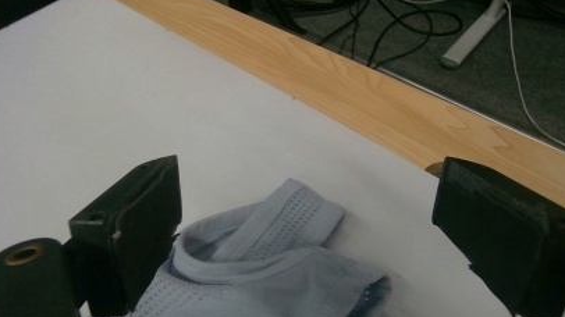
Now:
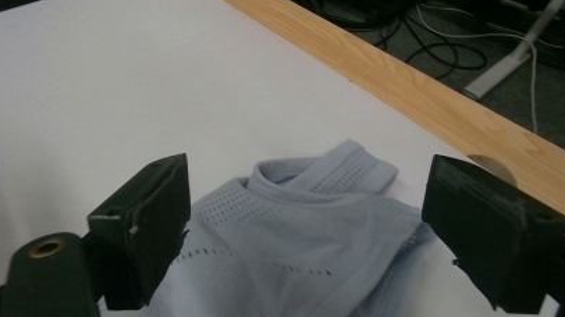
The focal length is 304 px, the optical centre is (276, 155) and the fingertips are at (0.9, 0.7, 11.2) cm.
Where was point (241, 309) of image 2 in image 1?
out of view
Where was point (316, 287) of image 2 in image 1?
out of view
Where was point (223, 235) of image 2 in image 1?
out of view
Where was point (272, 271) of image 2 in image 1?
out of view
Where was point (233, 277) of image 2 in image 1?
out of view
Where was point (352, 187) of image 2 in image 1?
[294, 239]
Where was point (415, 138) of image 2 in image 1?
[367, 161]
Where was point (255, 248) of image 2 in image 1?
out of view
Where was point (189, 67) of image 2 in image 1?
[118, 109]
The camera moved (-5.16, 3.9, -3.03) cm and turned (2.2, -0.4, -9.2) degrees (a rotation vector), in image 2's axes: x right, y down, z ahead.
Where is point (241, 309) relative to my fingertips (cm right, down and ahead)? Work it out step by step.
Same point in image 1: out of view, so can't triangulate
Depth ≈ 17.4 cm
Right of the camera = (x - centre x) · depth / focal length = (241 - 276) · 17.4 / 304 = -2.0 cm
Down from the camera = (y - centre y) · depth / focal length = (309 - 155) · 17.4 / 304 = 8.8 cm
Offset = (right, down, depth) - fingertips = (-2.0, 8.8, 17.4) - (0.9, 0.7, 11.2) = (-2.9, 8.1, 6.2) cm
Is that point where the fingertips would close? no
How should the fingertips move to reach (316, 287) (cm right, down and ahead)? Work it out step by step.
Same point in image 1: out of view, so can't triangulate
Depth ≈ 17.9 cm
Right of the camera = (x - centre x) · depth / focal length = (316 - 276) · 17.9 / 304 = 2.4 cm
Down from the camera = (y - centre y) · depth / focal length = (287 - 155) · 17.9 / 304 = 7.8 cm
Offset = (right, down, depth) - fingertips = (2.4, 7.8, 17.9) - (0.9, 0.7, 11.2) = (1.5, 7.1, 6.7) cm
Is that point where the fingertips would close? no
